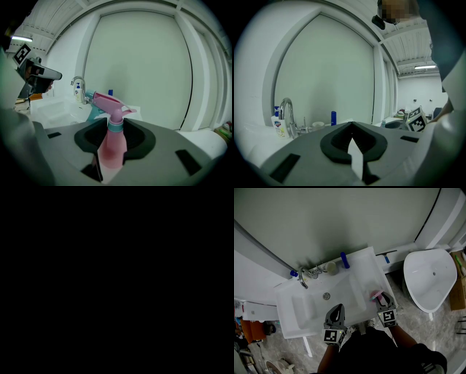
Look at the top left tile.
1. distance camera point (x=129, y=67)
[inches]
21.4 in
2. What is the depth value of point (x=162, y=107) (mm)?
482 mm
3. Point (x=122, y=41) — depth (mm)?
534 mm
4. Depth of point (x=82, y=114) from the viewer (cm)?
43.2 cm
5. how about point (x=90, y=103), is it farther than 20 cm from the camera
Yep
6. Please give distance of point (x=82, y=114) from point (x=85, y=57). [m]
0.766 m
